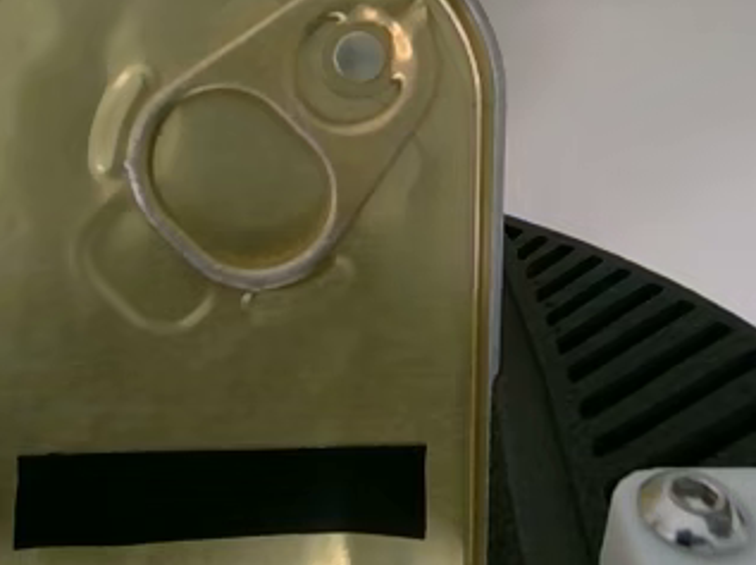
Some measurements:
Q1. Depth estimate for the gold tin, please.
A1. approximately 9.0 centimetres

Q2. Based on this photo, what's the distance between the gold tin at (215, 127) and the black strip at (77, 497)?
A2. approximately 3.9 centimetres

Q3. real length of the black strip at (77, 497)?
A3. approximately 4.0 centimetres

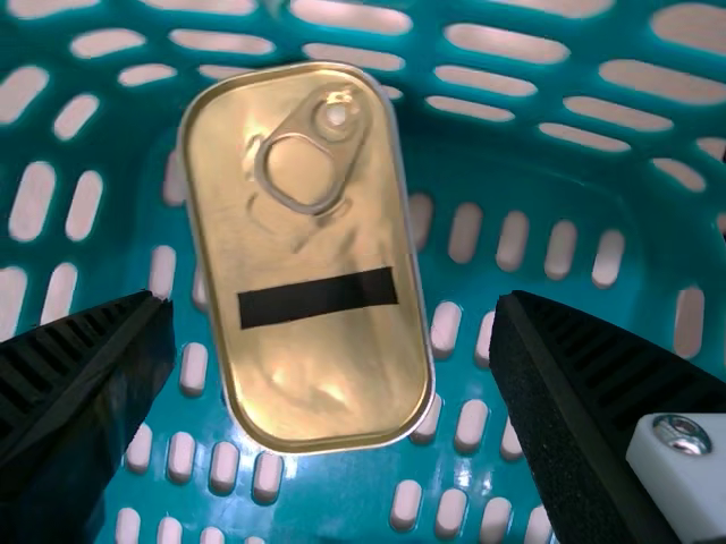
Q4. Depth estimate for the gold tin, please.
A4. approximately 11.2 centimetres

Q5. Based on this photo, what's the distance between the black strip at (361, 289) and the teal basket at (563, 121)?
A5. approximately 7.4 centimetres

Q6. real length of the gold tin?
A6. approximately 9.8 centimetres

